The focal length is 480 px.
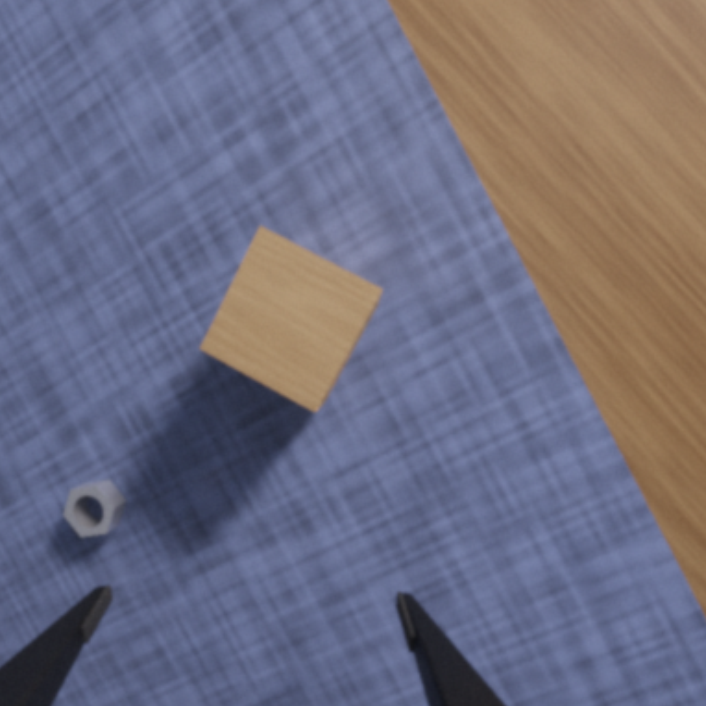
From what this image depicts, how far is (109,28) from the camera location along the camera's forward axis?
15.2 cm

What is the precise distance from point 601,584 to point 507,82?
0.148 m

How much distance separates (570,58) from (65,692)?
258 mm

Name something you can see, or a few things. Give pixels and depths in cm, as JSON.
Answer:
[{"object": "nut", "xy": [85, 516], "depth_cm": 14.4}, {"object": "block", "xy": [291, 318], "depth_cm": 11.6}]

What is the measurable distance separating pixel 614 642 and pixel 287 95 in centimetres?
19.0

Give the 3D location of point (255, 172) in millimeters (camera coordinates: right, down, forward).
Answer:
(-31, -53, 150)

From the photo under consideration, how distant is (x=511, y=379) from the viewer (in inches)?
5.82

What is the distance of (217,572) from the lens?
146 millimetres

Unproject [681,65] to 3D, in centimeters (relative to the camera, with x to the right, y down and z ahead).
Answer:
(8.5, -7.4, 15.3)

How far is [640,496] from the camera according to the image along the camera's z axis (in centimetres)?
14.7

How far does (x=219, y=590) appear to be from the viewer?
0.146 metres

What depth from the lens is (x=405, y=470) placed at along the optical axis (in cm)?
14.7

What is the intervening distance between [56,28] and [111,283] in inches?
3.14

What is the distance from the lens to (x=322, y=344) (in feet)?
0.379

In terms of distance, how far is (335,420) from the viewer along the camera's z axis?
0.148 m
